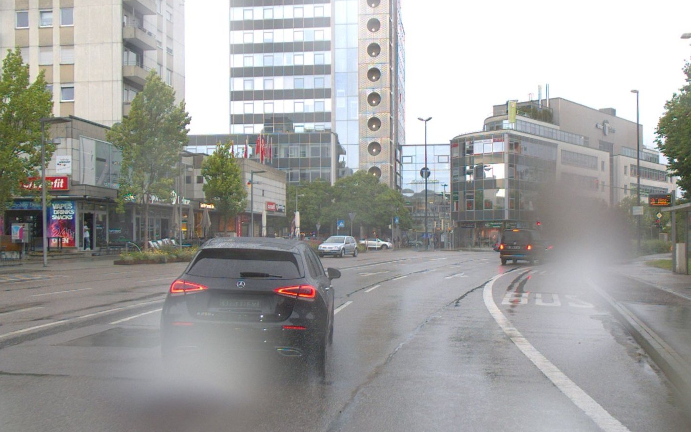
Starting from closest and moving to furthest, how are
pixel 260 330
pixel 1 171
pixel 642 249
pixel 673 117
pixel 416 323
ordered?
pixel 260 330
pixel 416 323
pixel 673 117
pixel 1 171
pixel 642 249

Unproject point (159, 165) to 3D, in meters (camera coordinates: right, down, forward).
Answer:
(-11.83, -3.05, 50.00)

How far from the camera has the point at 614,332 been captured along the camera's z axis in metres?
12.9

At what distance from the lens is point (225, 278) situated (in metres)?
7.45

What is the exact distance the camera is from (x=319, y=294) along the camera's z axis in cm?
770

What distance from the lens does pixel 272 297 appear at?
292 inches

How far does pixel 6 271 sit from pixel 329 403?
79.4ft

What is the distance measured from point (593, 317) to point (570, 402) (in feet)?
30.0

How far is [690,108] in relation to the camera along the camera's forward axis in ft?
65.0

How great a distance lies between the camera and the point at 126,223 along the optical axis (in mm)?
54737

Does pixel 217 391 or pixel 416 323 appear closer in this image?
pixel 217 391

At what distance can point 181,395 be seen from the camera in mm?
7245

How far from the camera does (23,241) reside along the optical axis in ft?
140

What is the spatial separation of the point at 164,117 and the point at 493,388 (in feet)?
146

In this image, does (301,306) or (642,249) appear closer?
(301,306)

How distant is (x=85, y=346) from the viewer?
9.92 meters

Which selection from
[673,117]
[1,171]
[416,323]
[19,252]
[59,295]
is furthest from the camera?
[19,252]

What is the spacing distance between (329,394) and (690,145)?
51.7ft

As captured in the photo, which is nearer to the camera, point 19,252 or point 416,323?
point 416,323

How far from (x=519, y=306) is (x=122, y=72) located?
53.8 meters

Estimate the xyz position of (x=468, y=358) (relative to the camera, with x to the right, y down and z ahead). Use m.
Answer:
(1.57, 1.74, 9.84)

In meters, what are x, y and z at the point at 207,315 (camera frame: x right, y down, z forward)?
(-1.32, 0.91, 7.45)

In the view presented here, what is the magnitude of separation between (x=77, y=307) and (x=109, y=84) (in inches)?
2056
